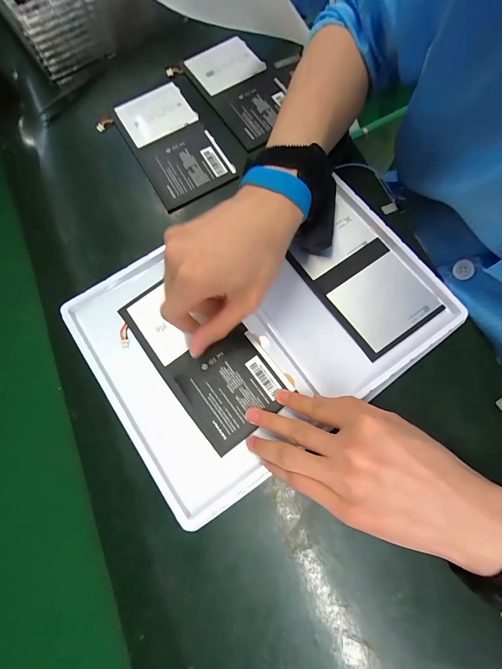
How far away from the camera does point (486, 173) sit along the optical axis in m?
0.218

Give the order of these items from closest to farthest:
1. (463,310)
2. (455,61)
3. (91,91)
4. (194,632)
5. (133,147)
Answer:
(455,61)
(194,632)
(463,310)
(133,147)
(91,91)

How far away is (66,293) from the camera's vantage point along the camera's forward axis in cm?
31.2

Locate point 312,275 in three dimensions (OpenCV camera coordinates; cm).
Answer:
(6.2, -6.0, 30.2)

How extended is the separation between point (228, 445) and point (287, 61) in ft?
1.543

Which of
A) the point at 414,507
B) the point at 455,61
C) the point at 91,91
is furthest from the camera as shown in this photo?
the point at 91,91

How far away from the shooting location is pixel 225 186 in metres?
0.339

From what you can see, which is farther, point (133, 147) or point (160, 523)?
point (133, 147)

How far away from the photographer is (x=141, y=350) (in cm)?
28.8

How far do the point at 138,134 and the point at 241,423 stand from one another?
1.158ft

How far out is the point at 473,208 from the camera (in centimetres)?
23.6

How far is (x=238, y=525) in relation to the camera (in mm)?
253

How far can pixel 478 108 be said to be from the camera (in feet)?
0.690

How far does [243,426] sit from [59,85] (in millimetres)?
492

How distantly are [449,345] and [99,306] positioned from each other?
354 millimetres

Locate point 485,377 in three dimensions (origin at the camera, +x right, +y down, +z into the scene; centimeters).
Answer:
(22.9, 4.2, 29.1)

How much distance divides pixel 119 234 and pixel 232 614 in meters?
0.371

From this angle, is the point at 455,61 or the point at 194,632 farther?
the point at 194,632

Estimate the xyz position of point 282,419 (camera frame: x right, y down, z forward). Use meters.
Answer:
(0.027, 0.070, 0.248)

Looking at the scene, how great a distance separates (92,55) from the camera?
385 mm

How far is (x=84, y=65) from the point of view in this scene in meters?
0.388

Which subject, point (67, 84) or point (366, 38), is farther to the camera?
point (67, 84)

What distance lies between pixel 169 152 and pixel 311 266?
215 mm
